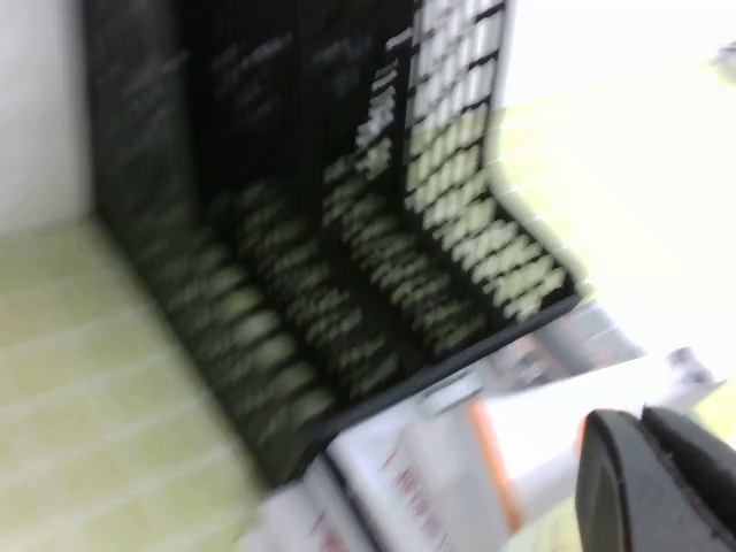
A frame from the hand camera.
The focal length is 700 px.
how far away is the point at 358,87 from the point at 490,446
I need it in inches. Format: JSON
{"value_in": 11.7}
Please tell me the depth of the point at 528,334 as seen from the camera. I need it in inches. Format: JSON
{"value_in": 17.9}
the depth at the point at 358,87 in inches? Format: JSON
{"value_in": 21.0}
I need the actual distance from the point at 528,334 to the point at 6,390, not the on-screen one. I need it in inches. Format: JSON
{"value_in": 13.2}
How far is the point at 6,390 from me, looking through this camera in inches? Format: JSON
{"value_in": 17.7}
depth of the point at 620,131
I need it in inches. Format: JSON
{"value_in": 32.3}
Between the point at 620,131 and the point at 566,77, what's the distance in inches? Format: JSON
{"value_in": 3.5}
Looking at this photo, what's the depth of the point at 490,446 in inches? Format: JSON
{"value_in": 14.4}
